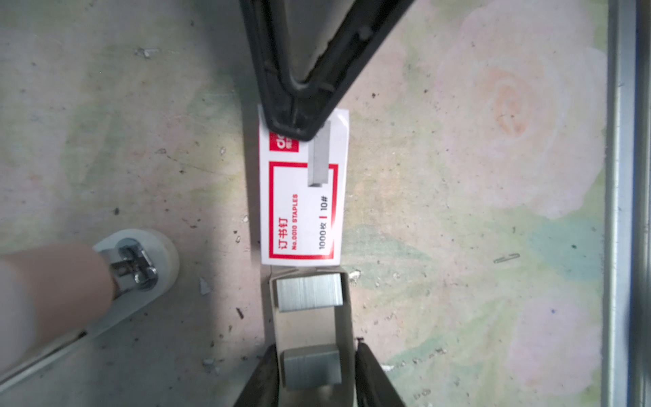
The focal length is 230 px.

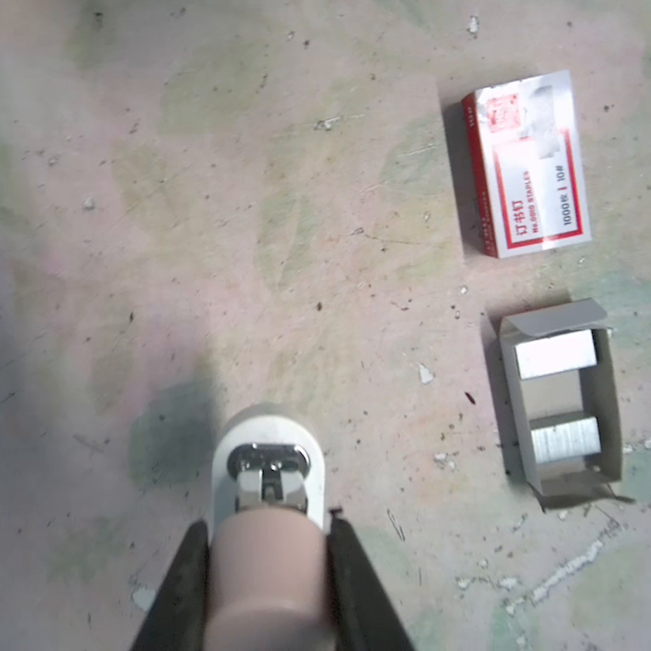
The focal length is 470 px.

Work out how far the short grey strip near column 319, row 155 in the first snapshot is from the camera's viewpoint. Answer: Close to 8.0 centimeters.
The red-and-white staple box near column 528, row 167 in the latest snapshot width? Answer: My estimate is 3.3 centimeters.
